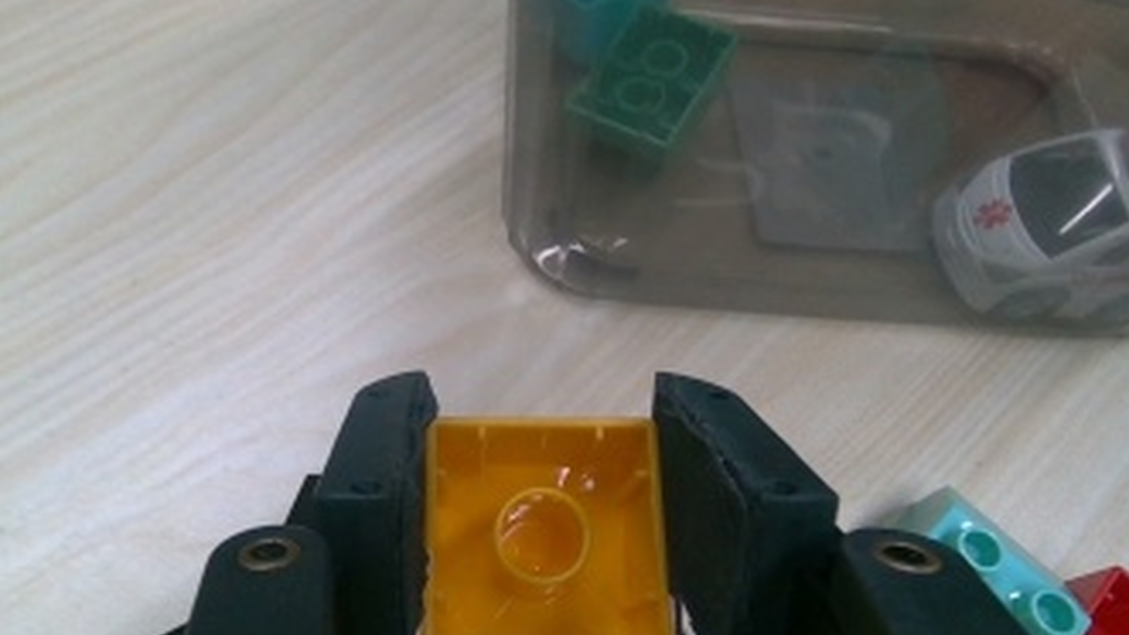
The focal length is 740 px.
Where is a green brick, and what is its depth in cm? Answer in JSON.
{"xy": [646, 80], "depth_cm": 22.5}
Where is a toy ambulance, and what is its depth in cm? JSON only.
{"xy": [1079, 216], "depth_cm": 18.5}
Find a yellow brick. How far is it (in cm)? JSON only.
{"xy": [540, 537], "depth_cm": 8.9}
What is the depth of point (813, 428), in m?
0.192
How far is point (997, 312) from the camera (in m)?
0.203
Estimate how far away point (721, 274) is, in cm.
21.0
